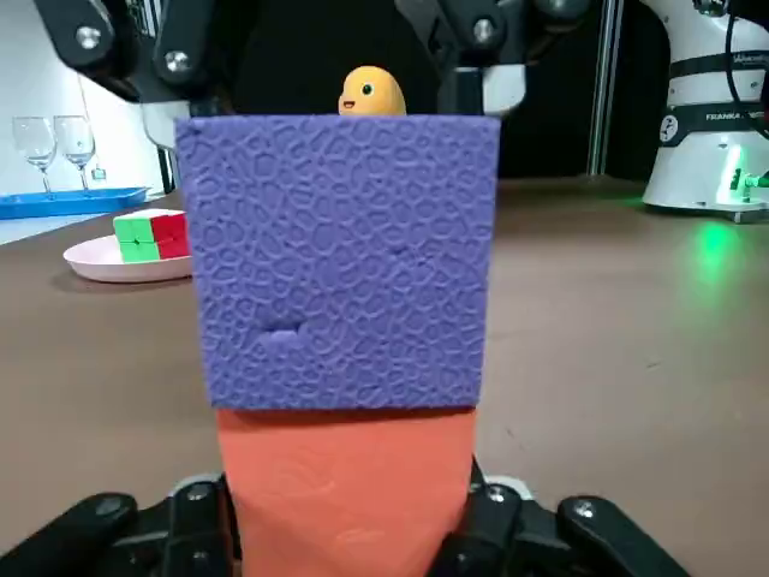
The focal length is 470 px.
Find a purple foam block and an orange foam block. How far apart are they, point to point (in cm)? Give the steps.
Purple foam block: pixel (340, 228), depth ≈ 8.5 cm
Orange foam block: pixel (343, 493), depth ≈ 10.3 cm
Offset across the image ≈ 5.6 cm
Depth offset = 10.3 − 8.5 = 1.8 cm
Total distance = √(offset across the image² + depth offset²) = √(5.6² + 1.8²) = 5.9 cm
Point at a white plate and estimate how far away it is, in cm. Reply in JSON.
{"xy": [111, 269], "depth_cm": 41.9}
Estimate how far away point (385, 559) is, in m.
0.11
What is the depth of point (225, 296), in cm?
8.8
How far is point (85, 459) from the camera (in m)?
0.19
